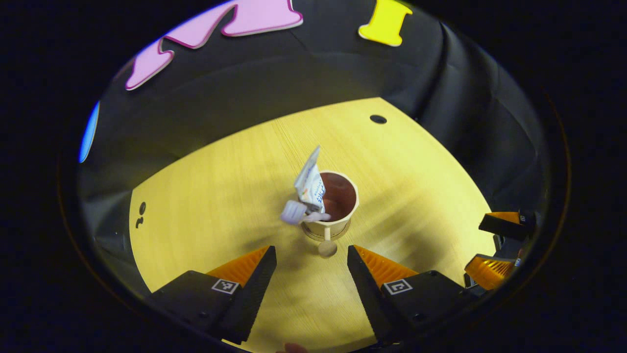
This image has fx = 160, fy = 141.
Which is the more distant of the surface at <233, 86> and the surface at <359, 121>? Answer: The more distant is the surface at <359, 121>.
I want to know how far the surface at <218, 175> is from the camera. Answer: I'd say 34.0cm.
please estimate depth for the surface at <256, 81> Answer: The surface at <256, 81> sits about 27.0cm away.
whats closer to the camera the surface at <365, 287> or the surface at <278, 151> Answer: The surface at <365, 287> sits closer.
